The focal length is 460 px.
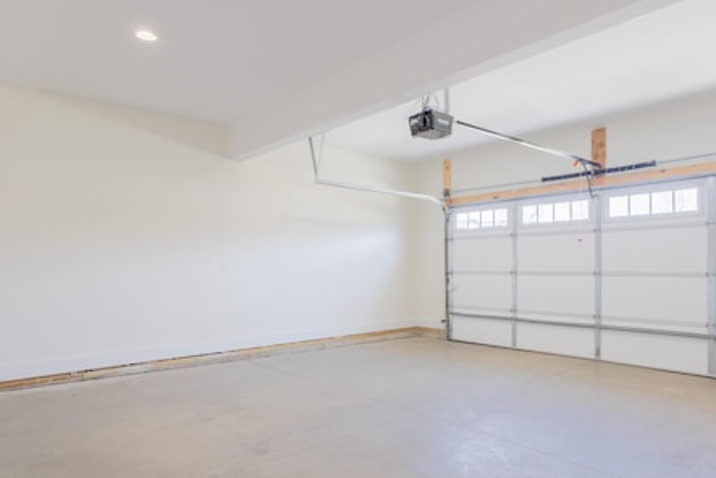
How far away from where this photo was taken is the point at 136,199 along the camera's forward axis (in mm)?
5668

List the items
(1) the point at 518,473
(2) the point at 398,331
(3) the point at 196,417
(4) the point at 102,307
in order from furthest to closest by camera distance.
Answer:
1. (2) the point at 398,331
2. (4) the point at 102,307
3. (3) the point at 196,417
4. (1) the point at 518,473

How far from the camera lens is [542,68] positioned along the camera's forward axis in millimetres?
4116

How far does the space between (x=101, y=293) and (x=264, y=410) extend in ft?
8.55

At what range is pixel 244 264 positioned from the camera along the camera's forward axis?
252 inches

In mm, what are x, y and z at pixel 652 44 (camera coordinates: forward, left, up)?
(3571, -2387, 1572)

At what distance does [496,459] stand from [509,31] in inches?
107

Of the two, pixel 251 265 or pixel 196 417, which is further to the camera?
pixel 251 265

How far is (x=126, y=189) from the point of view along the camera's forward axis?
5617 mm

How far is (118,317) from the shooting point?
548 centimetres

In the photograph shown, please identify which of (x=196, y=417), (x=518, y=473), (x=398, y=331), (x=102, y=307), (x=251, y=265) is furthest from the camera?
(x=398, y=331)

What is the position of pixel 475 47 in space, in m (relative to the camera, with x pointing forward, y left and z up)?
(3.14, -0.82, 1.29)

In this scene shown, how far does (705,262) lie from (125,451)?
223 inches

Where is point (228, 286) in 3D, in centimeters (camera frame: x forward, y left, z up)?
(624, 163, -64)

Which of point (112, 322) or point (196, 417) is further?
point (112, 322)

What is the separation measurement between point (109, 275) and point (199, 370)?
4.71 feet

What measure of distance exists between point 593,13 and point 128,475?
12.1 feet

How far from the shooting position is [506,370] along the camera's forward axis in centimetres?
519

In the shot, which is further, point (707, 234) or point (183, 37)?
point (707, 234)

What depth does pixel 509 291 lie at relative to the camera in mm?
6727

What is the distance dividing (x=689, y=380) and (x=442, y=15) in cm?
442

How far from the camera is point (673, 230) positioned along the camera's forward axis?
497 centimetres

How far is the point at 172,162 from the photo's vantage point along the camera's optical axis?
5.93 metres
